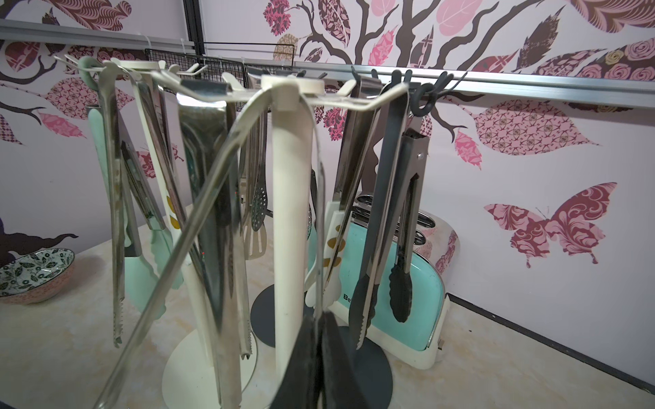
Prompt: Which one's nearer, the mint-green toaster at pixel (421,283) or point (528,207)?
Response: the mint-green toaster at pixel (421,283)

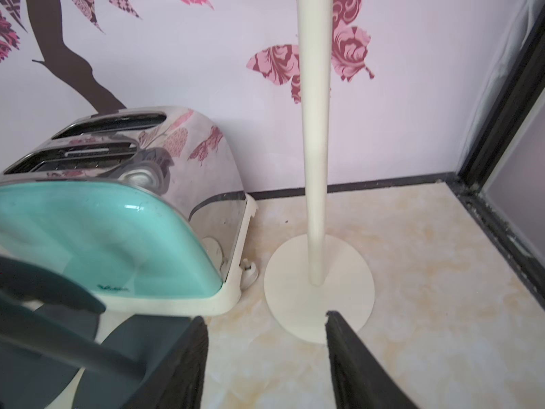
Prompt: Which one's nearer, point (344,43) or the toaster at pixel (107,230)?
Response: the toaster at pixel (107,230)

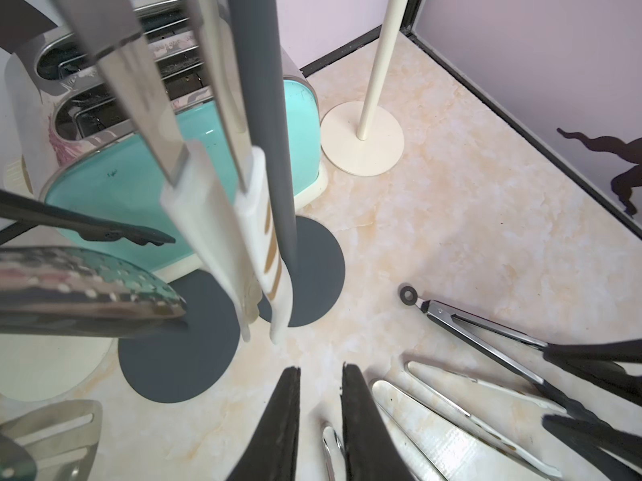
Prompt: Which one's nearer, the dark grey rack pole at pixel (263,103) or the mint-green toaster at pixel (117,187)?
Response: the dark grey rack pole

